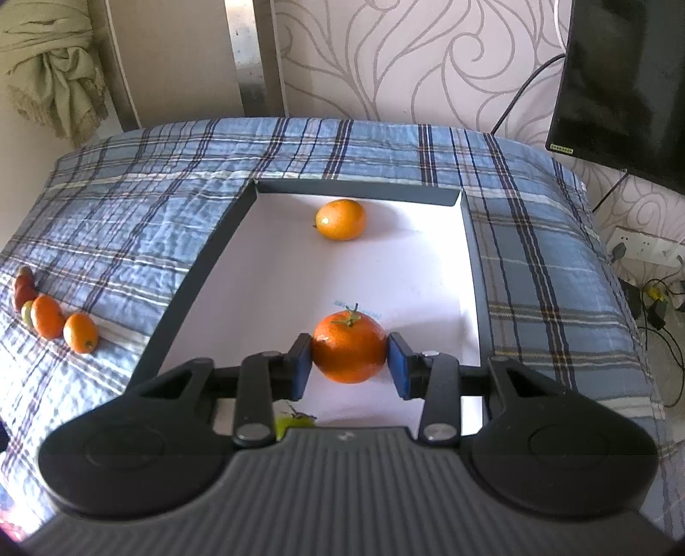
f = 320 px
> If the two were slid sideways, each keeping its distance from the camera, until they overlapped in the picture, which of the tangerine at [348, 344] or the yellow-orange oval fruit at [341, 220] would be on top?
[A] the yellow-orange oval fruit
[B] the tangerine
B
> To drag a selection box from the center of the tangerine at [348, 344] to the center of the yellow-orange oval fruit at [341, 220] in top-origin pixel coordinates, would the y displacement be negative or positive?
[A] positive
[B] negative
B
